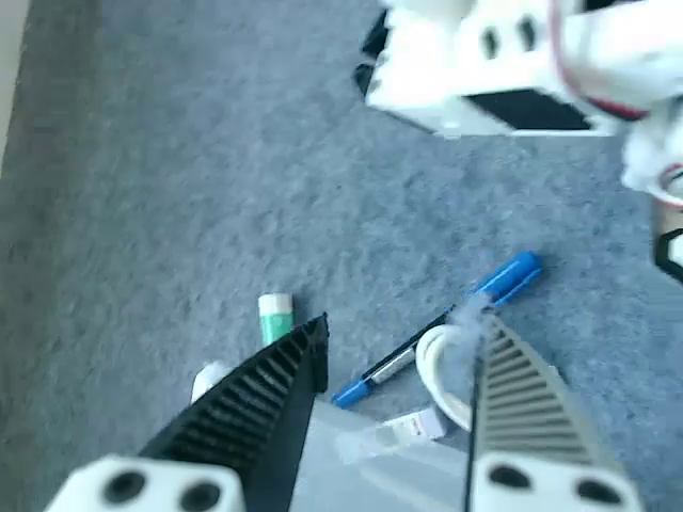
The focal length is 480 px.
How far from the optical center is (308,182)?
1.000 ft

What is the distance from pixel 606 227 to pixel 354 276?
13.4 cm

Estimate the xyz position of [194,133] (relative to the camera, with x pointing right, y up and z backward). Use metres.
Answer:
(-0.105, 0.087, -0.347)

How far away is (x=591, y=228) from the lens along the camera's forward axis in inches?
9.33

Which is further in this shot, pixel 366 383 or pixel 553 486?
pixel 366 383

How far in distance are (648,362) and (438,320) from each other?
9.8 centimetres

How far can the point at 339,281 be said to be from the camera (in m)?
0.290

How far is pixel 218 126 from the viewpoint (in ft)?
1.111

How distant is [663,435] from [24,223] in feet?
1.561

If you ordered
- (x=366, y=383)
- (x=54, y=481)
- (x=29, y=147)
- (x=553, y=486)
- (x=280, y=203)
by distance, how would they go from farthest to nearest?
(x=29, y=147), (x=54, y=481), (x=280, y=203), (x=366, y=383), (x=553, y=486)

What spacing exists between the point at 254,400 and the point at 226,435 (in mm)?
11

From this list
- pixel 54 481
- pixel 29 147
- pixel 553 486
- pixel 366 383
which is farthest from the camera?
pixel 29 147

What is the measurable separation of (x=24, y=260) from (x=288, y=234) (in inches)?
10.20

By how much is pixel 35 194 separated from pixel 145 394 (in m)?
0.206

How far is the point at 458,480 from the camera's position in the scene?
0.826 feet

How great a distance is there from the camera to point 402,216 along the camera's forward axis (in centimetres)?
27.7

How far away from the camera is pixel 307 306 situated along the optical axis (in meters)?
0.298

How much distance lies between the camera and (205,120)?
1.128 feet

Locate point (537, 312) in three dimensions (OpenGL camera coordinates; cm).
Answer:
(9.9, -2.9, -24.4)

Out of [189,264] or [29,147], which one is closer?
[189,264]

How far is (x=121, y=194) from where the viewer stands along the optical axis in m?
0.372

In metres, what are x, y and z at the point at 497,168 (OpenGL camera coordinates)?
(0.084, 0.046, -0.258)

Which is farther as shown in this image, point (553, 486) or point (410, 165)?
point (410, 165)
